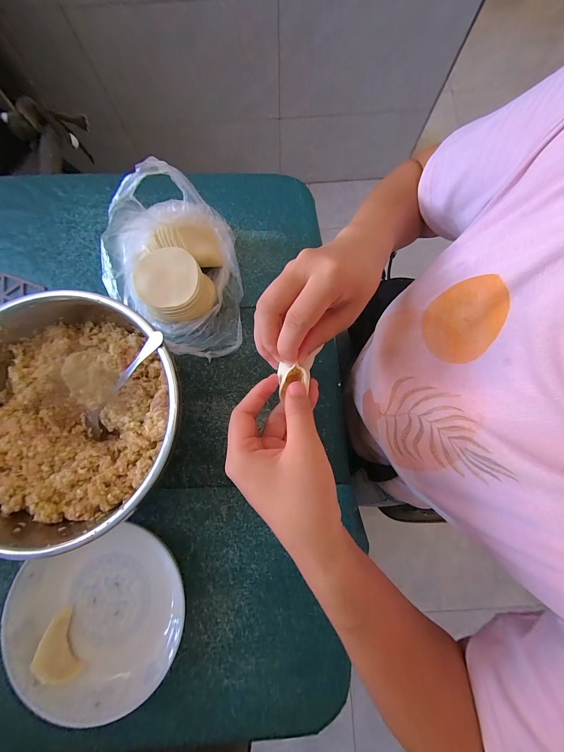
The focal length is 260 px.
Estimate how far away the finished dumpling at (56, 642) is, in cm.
29.5
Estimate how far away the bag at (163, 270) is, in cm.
32.5
